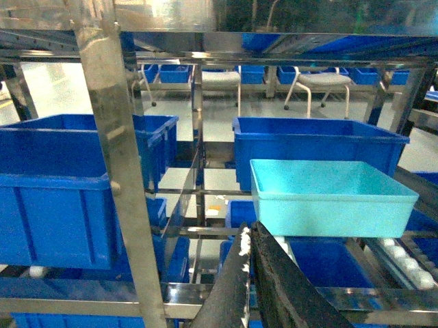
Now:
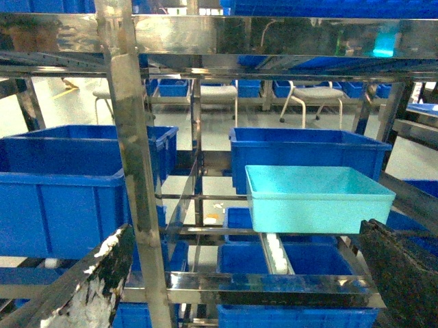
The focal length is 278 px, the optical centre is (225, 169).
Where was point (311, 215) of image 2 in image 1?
[323, 217]
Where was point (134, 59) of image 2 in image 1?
[114, 38]
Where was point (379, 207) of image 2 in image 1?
[399, 209]
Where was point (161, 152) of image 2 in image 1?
[159, 145]
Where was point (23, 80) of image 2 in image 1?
[11, 65]
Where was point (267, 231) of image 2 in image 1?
[274, 234]
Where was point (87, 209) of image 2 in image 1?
[73, 214]
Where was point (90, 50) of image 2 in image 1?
[56, 27]
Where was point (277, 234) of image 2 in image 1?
[285, 237]
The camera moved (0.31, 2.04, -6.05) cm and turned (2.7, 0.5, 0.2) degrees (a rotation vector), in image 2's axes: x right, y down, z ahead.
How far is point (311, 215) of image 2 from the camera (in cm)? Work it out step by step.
Same point in image 1: (323, 217)
Lens distortion: small
Without the rotation = (323, 217) rotated by (-2.7, -0.5, -0.2) degrees = (321, 230)
Parallax in y = 230 - 215 = 15 px
Pixels from centre = 230 - 169 = 61 px
Depth = (focal length * move down - pixels from centre * move ahead) / parallax = (278 * 2.04 - 61 * (-6.05)) / 15 = (567.12 - (-369.05)) / 15 = 936.17 / 15 = 62.4 cm
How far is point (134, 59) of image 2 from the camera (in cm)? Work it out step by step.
Same point in image 1: (114, 38)
Lens distortion: small
Without the rotation = (114, 38) rotated by (-2.7, -0.5, -0.2) degrees = (113, 54)
Parallax in x = 113 - 134 = -21 px
Pixels from centre = 113 - 225 = -112 px
Depth = (focal length * move right - pixels from centre * move ahead) / parallax = (278 * 0.31 - (-112) * (-6.05)) / (-21) = (86.18 - 677.6) / (-21) = -591.42 / (-21) = 28.2 cm
